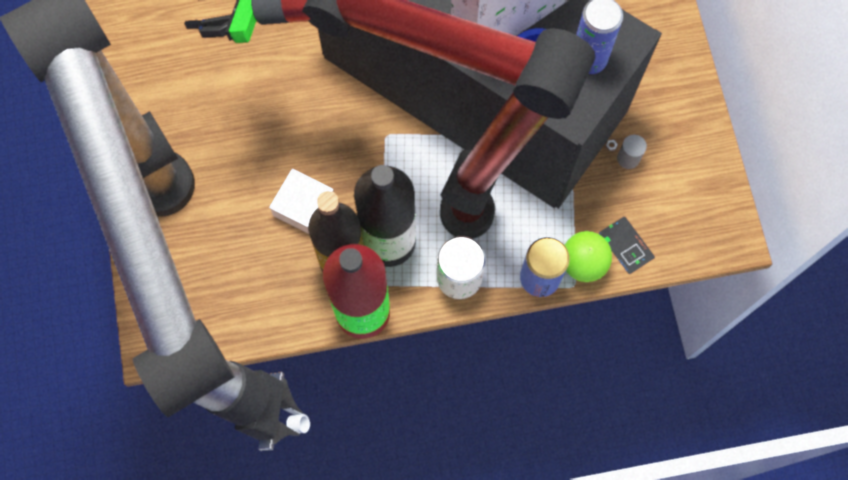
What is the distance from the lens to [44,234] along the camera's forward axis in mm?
2667

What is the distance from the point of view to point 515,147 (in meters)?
1.41

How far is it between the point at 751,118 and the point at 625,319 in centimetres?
81.6

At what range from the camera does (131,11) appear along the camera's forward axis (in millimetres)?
1929

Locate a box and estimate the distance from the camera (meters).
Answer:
[297,200], 1.781 meters

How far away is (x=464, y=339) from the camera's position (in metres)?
2.59

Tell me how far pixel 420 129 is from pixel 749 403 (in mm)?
1166

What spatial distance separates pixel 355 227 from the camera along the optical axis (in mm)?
1608

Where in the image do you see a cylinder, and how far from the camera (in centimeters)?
(631, 151), 179.2 centimeters

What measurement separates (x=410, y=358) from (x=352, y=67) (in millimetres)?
926

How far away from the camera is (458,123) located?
1.77 m

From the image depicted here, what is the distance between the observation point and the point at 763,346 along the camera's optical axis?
2588 millimetres

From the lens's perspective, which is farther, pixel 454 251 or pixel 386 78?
pixel 386 78

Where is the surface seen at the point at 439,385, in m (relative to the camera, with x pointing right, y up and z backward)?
(0.036, -0.337, -2.561)

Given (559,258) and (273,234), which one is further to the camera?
(273,234)

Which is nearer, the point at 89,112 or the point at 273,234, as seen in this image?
the point at 89,112

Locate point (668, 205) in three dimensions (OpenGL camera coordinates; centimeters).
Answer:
(40.4, 5.7, -182.6)

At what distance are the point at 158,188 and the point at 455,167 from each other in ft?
1.58

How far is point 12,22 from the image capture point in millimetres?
1206
